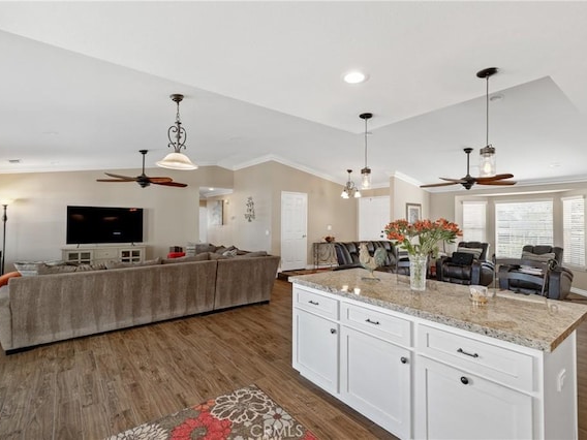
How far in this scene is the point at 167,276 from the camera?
4.16 metres

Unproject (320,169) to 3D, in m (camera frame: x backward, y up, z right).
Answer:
(-8.35, 1.40, 0.77)

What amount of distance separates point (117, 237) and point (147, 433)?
622cm

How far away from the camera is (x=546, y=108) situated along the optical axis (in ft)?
11.9

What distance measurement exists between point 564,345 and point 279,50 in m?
2.30

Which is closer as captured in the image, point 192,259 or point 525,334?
point 525,334

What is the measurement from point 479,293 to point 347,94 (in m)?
1.79

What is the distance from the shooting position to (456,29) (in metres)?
1.63

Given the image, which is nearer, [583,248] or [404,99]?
[404,99]

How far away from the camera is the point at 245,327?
13.2 feet

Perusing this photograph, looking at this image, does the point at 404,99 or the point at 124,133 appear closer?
the point at 404,99

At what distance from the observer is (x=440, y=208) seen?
839cm

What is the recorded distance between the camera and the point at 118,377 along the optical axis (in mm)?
2760

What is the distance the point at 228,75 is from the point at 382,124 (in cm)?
174

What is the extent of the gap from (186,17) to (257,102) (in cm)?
115

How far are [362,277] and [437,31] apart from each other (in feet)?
6.35

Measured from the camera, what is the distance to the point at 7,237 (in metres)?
6.36

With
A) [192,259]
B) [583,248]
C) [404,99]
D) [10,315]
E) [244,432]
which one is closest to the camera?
[244,432]

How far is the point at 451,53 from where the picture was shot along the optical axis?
1868 millimetres

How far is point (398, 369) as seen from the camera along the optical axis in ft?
6.10

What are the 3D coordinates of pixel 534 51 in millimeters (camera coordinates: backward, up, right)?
(-1791, 1024, 1463)

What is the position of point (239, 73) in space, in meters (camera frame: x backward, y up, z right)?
(-2.16, 1.05, -0.39)

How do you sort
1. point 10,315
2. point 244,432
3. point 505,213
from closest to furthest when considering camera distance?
point 244,432, point 10,315, point 505,213
